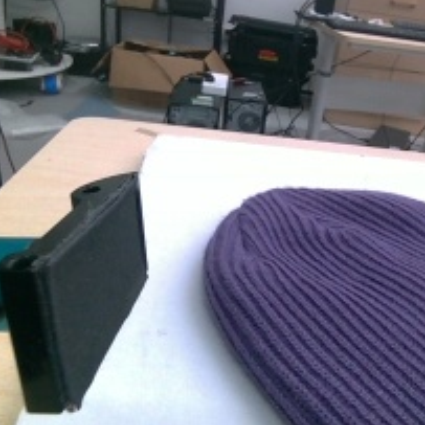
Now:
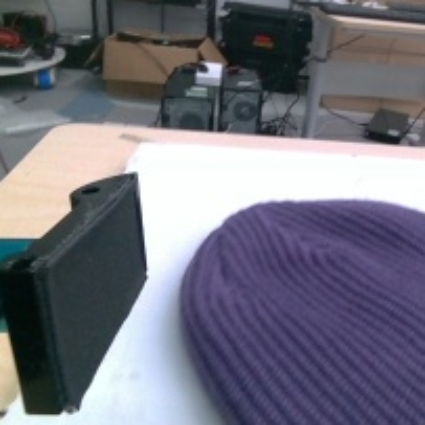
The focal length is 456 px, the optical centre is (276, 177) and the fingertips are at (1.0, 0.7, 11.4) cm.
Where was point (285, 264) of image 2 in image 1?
[302, 241]
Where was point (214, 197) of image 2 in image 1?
[230, 185]
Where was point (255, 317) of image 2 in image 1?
[276, 282]
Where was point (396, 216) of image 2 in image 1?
[405, 205]
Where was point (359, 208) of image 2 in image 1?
[370, 196]
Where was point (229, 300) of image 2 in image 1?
[251, 267]
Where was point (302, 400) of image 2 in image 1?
[321, 353]
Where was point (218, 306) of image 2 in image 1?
[242, 271]
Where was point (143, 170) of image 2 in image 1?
[157, 161]
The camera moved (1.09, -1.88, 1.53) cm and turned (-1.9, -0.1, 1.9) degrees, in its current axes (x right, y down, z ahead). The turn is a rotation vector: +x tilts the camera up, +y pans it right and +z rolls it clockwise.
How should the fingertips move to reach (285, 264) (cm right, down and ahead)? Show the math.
Same point in image 1: (302, 241)
Lens distortion: small
Corrected for the turn = (302, 241) rotated by (1.9, 0.1, -1.9) degrees = (305, 225)
Disparity in y = 225 - 264 = -39 px
Pixels from centre = 225 - 177 = 48 px
Depth = (focal length * move down - pixels from centre * move ahead) / disparity = (456 * (-1.88) - 48 * 1.53) / (-39) = (-857.28 - 73.44) / (-39) = -930.72 / (-39) = 23.9 cm
Right of the camera = (x - centre x) * depth / focal length = (285 - 276) * 23.9 / 456 = 0.5 cm
Down from the camera = (y - centre y) * depth / focal length = (264 - 177) * 23.9 / 456 = 4.6 cm
From the fingertips = (right, down, depth) - fingertips = (0.5, 4.6, 23.9) - (1.0, 0.7, 11.4) = (-0.5, 3.9, 12.5) cm
If I closed now, would that point be between the fingertips? no
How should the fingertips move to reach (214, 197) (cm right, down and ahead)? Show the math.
Same point in image 1: (230, 185)
Lens distortion: small
Corrected for the turn = (230, 185) rotated by (1.9, 0.1, -1.9) degrees = (231, 171)
Disparity in y = 171 - 197 = -26 px
Pixels from centre = 171 - 177 = -6 px
Depth = (focal length * move down - pixels from centre * move ahead) / disparity = (456 * (-1.88) - (-6) * 1.53) / (-26) = (-857.28 - (-9.18)) / (-26) = -848.1 / (-26) = 32.6 cm
Right of the camera = (x - centre x) * depth / focal length = (214 - 276) * 32.6 / 456 = -4.4 cm
Down from the camera = (y - centre y) * depth / focal length = (197 - 177) * 32.6 / 456 = 1.4 cm
From the fingertips = (right, down, depth) - fingertips = (-4.4, 1.4, 32.6) - (1.0, 0.7, 11.4) = (-5.4, 0.7, 21.2) cm
If I closed now, would that point be between the fingertips? no
